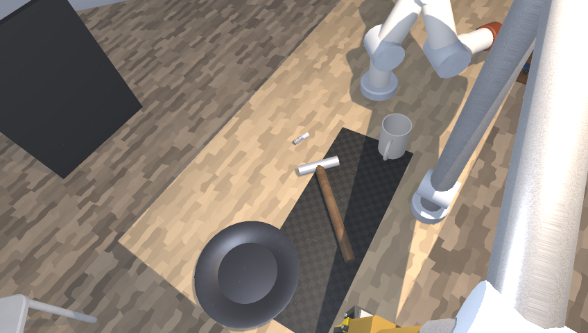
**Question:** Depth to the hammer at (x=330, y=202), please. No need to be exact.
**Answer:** about 87 centimeters

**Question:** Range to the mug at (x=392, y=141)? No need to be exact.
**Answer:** about 88 centimeters

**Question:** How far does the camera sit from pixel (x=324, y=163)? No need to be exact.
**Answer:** about 93 centimeters

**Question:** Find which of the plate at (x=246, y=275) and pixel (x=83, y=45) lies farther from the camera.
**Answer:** pixel (x=83, y=45)

